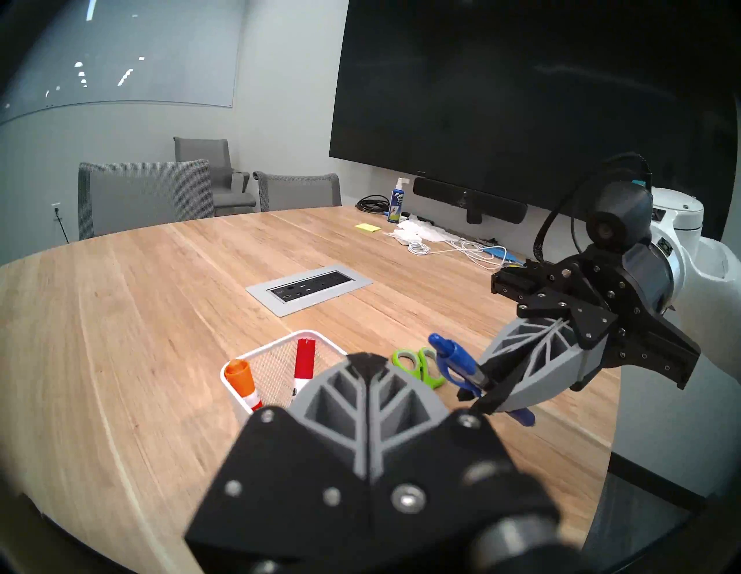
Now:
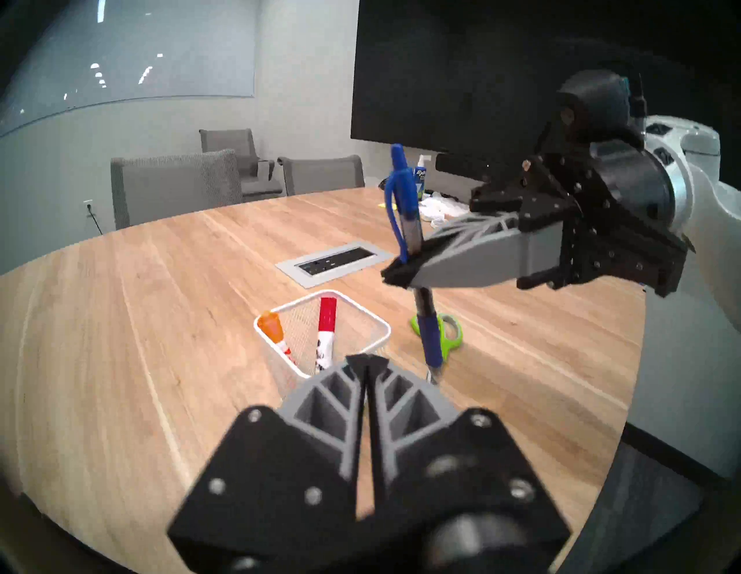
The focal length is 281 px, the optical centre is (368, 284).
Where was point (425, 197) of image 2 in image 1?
[402, 220]
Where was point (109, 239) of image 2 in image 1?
[70, 250]
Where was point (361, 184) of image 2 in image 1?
[338, 203]
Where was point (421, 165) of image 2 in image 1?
[398, 187]
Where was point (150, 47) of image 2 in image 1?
[133, 49]
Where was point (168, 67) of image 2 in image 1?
[149, 71]
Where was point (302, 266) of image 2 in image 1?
[275, 291]
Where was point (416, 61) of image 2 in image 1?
[399, 84]
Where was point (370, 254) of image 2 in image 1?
[347, 279]
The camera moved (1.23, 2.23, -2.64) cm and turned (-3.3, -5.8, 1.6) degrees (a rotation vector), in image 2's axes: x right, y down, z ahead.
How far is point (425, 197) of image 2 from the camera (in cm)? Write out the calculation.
In image 1: (402, 220)
Lens distortion: small
With the camera's turn undone = (402, 220) rotated by (3.3, 5.8, -1.6) degrees = (430, 200)
Shift in x = 430 - 425 = 5 px, too small to triangulate
Depth: about 124.8 cm
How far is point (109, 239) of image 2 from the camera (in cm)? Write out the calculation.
In image 1: (70, 250)
Lens distortion: too large to triangulate
Depth: about 63.0 cm
